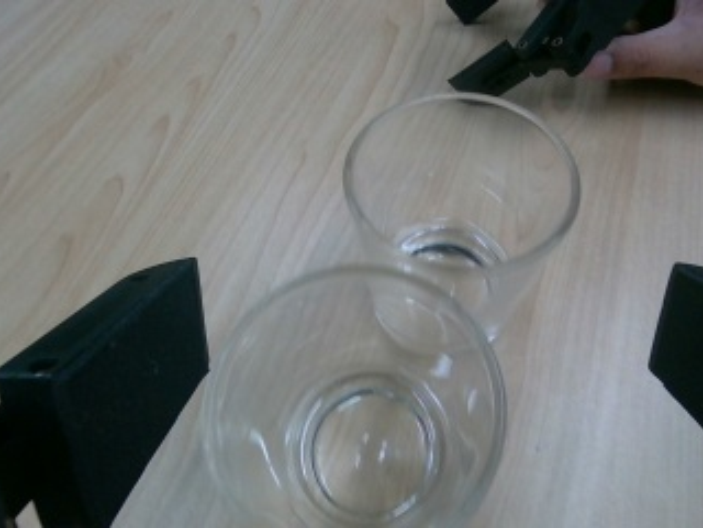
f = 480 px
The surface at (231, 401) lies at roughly 20 cm from the camera.
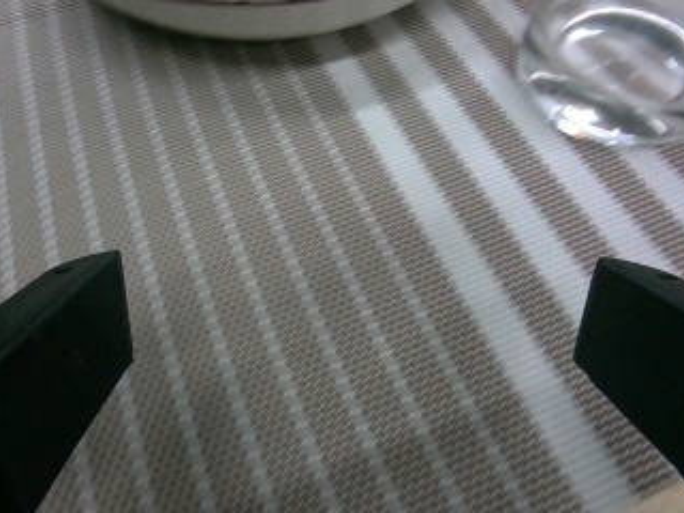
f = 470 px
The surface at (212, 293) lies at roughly 12 cm from the camera.
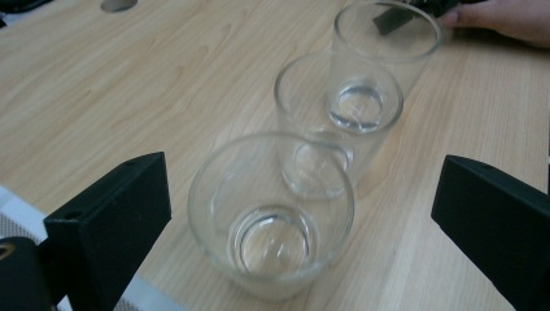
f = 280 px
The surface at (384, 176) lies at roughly 23 cm from the camera.
